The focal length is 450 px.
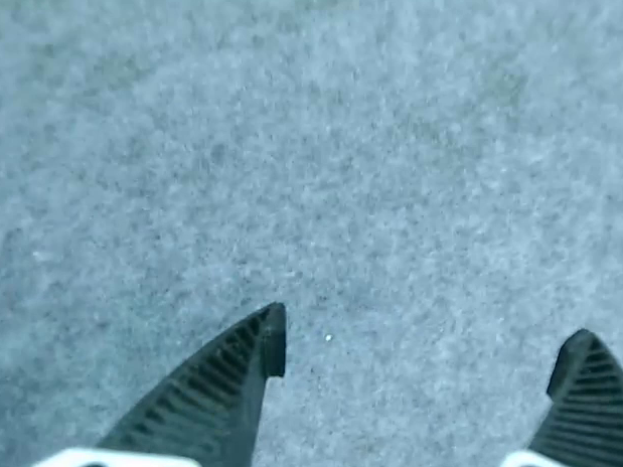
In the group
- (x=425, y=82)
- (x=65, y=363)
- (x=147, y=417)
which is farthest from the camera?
(x=425, y=82)

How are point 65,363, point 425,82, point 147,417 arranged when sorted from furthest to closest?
point 425,82, point 65,363, point 147,417

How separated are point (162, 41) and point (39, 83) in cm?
4.7

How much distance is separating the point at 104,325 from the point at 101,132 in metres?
0.07

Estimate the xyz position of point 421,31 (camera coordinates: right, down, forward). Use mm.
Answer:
(44, -81, 183)

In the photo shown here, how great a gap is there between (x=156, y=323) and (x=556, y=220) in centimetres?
15.8

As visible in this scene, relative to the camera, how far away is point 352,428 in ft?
0.53

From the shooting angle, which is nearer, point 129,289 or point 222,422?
point 222,422

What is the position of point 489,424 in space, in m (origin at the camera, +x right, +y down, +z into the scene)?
(0.066, 0.071, 0.168)

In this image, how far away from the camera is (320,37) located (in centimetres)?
17.9

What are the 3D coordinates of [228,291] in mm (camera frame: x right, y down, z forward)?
(-30, 21, 166)

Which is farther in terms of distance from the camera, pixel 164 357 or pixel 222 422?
pixel 164 357

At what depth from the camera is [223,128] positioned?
0.563ft

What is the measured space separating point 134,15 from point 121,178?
0.208 ft

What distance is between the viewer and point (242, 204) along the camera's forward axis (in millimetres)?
169

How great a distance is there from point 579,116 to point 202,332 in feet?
0.57

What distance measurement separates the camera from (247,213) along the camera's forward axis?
0.17 m

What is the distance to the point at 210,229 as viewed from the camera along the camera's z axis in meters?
0.17

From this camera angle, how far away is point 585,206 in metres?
0.18

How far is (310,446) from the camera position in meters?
0.16

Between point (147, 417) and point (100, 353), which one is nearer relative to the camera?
point (147, 417)

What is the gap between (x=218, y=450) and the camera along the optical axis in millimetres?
81

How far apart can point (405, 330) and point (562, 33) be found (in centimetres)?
14.0
